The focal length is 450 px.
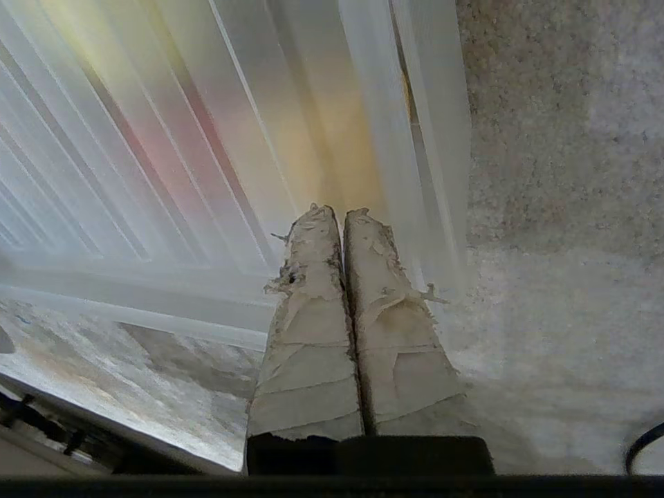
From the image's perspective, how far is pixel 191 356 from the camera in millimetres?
490

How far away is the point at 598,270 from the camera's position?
211mm

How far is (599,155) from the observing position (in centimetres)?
17.2

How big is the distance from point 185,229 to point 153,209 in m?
0.026

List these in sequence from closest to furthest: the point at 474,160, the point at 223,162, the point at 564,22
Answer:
1. the point at 564,22
2. the point at 474,160
3. the point at 223,162

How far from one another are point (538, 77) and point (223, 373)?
0.437 metres

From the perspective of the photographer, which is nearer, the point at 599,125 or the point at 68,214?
the point at 599,125

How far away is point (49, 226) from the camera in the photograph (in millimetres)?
362

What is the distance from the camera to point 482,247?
0.226m

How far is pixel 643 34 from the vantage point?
0.141m

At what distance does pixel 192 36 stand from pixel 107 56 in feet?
0.194

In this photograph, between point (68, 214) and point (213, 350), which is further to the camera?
point (213, 350)

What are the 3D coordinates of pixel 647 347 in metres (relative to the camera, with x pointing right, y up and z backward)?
(0.160, -0.050, -0.235)

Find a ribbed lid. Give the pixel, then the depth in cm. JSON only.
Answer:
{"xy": [134, 137], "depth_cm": 25.3}

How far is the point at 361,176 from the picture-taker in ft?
0.697

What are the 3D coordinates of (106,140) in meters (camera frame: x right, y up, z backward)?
(-0.139, 0.067, -0.263)

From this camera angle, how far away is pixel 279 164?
22.6cm

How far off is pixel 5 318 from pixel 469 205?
78.6 centimetres
